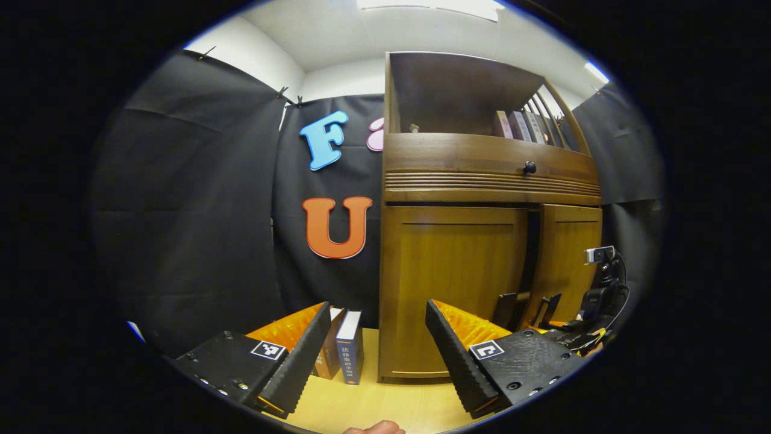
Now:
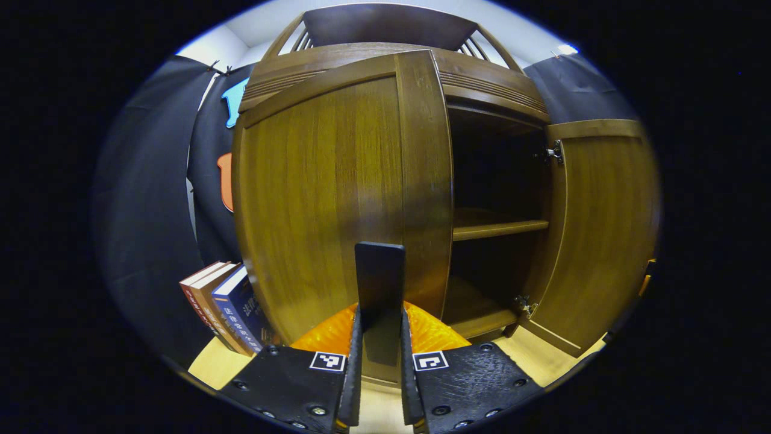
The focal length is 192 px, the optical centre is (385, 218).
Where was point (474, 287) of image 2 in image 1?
hidden
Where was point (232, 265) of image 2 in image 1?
[338, 310]
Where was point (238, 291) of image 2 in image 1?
[357, 334]
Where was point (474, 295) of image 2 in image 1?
hidden
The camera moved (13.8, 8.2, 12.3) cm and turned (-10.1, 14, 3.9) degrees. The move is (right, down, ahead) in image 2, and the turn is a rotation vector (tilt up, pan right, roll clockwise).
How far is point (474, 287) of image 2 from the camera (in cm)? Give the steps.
Match in image 1: hidden, so can't triangulate
Depth ≈ 52.1 cm
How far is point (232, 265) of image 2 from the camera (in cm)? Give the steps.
Match in image 1: (338, 310)
Lens distortion: too large to triangulate
Depth ≈ 34.1 cm
